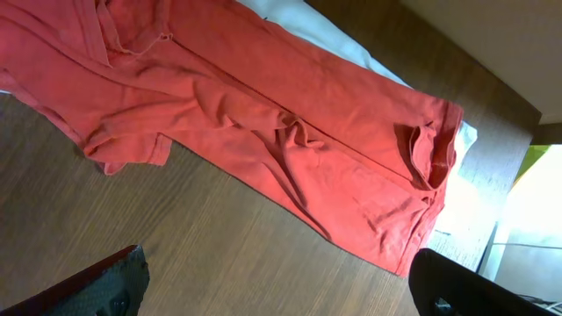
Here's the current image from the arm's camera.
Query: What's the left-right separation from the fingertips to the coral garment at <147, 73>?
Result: left 5.0 inches
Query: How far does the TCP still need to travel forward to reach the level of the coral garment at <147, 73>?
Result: 8.2 inches
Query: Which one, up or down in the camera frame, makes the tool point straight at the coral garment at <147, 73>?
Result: up
